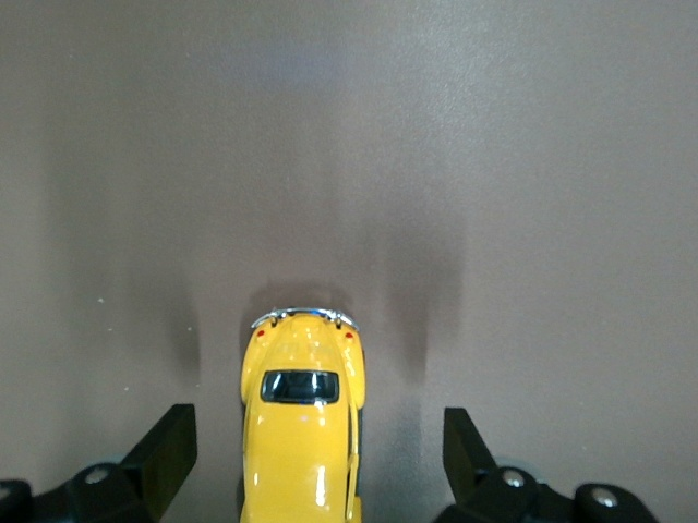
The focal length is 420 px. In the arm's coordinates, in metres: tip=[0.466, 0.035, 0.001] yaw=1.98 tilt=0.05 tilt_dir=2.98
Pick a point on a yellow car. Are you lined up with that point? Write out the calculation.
Yellow car: pixel (302, 430)
Where the gripper would land: (323, 416)
Error right in the picture ~ -0.007 m
Error up in the picture ~ 0.004 m
Picture right, in the arm's axes = (cos(yaw), sin(yaw)) = (cos(1.98), sin(1.98)) = (-0.398, 0.917)
Picture up, in the arm's axes = (-sin(yaw), cos(yaw)) = (-0.917, -0.398)
Move = error right * picture right + error up * picture up = -0.007 * (-0.398, 0.917) + 0.004 * (-0.917, -0.398) = (-0.001, -0.008) m
New position = tip + move = (0.466, 0.035) + (-0.001, -0.008) = (0.465, 0.027) m
Length of the move = sqrt((-0.001)**2 + (-0.008)**2) = 0.008 m
Lined up (within 0.02 m)? 0.008 < 0.02, so yes
